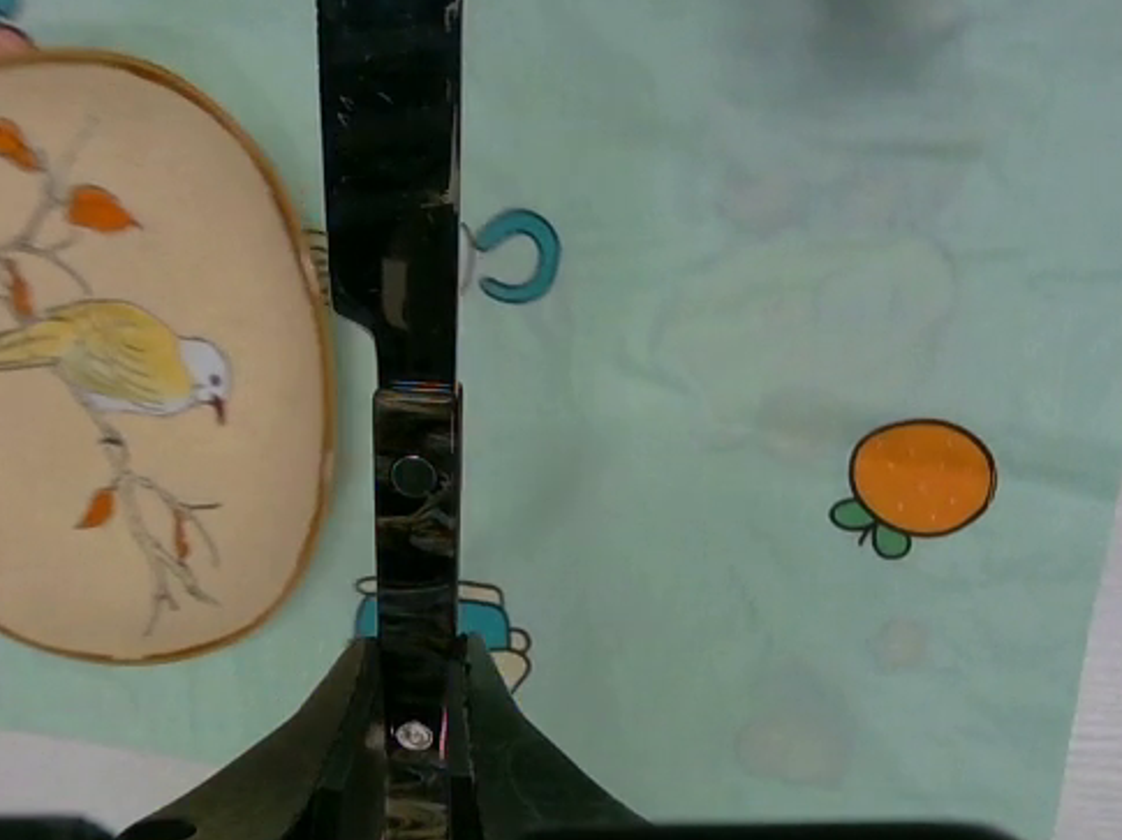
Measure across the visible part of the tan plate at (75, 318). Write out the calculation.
Actual span ≈ 19.5 cm
Edge pixels: (30, 54), (132, 661)
Apparent span = sqrt((132 - 30)^2 + (661 - 54)^2) = 616 px
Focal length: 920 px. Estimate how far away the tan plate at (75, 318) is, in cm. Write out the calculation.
Distance from the camera = focal length * actual span / apparent span = 920 * 19.5 / 616 = 29.1 cm
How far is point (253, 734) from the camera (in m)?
0.339
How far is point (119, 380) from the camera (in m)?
0.306
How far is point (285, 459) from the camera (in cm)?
29.3
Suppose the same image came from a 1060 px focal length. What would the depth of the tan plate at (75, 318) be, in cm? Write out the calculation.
Distance from the camera = focal length * actual span / apparent span = 1060 * 19.5 / 616 = 33.6 cm
